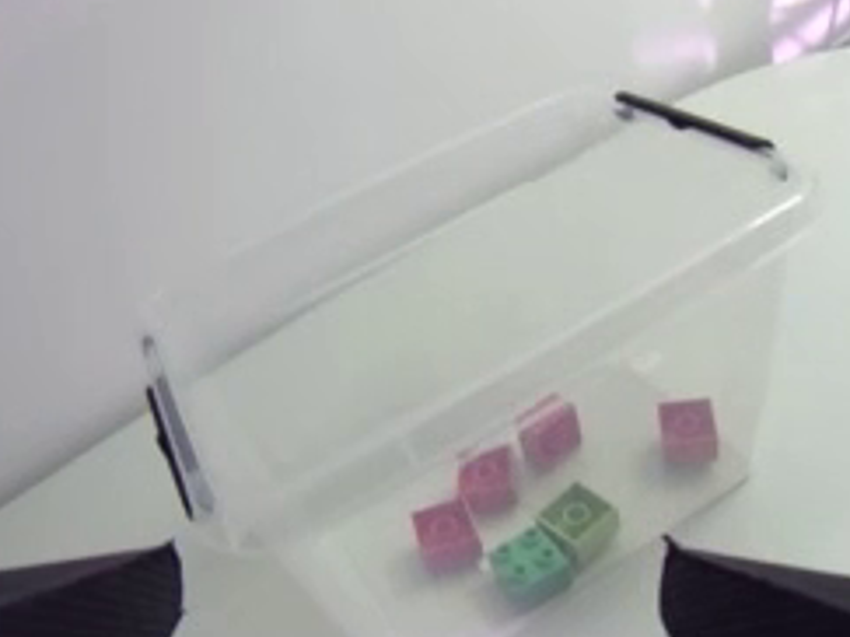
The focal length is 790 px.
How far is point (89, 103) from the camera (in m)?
0.51
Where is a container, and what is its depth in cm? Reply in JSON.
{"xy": [540, 274], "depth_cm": 46.9}
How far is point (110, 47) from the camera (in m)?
0.50
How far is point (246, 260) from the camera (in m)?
0.39
